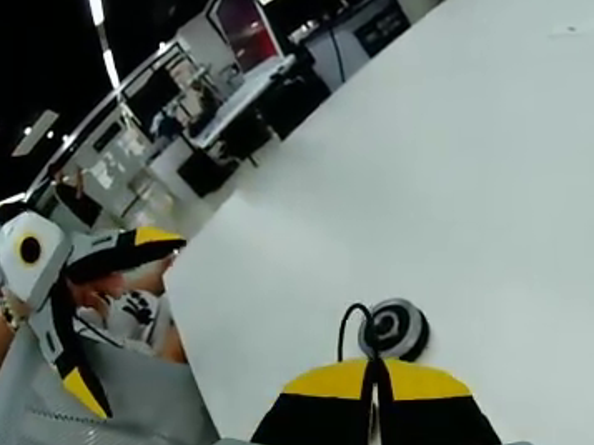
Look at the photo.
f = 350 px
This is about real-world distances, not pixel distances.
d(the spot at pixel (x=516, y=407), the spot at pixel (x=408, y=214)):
18.7 cm
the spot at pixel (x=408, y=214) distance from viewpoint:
28.7 cm
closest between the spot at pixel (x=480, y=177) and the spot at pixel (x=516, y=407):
the spot at pixel (x=516, y=407)
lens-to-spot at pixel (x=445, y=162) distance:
30.0 cm
